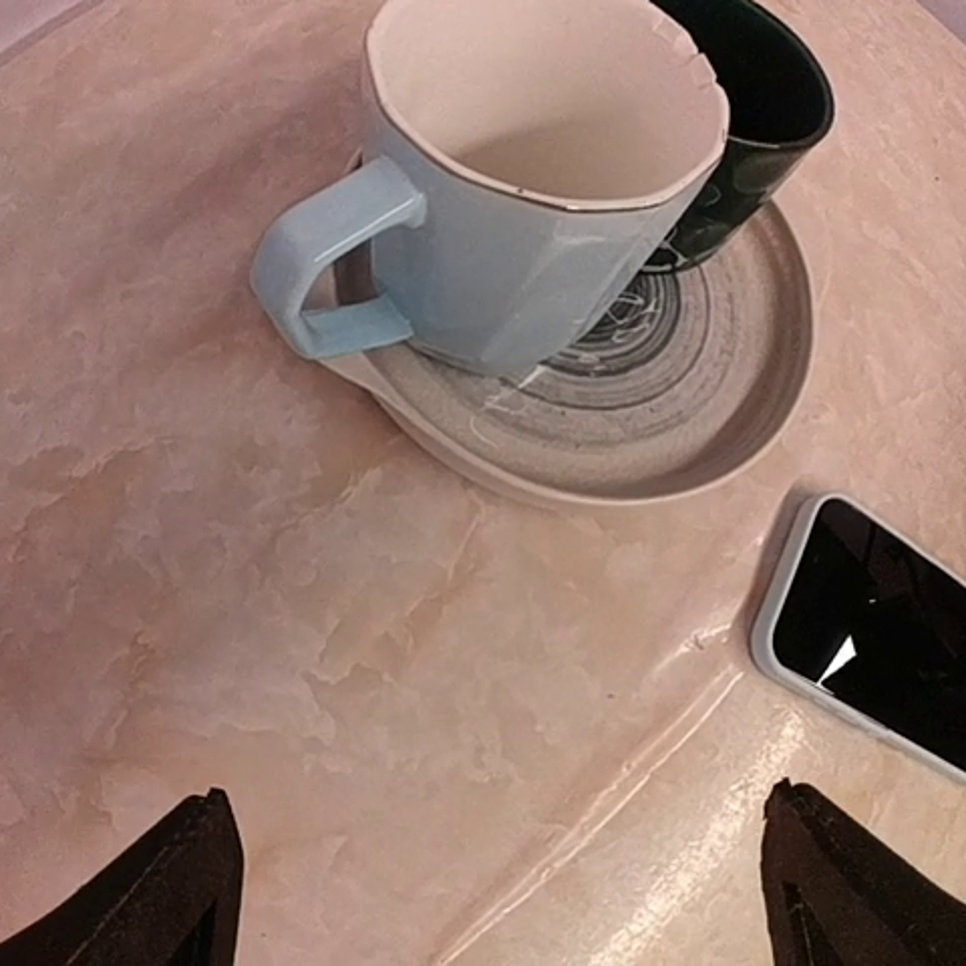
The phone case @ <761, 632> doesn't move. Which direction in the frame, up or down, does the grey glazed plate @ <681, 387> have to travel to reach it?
down
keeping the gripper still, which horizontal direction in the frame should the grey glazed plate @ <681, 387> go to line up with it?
left
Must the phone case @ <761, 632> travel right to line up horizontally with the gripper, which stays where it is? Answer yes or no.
no
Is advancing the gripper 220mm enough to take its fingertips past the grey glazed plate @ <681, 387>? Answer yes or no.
yes
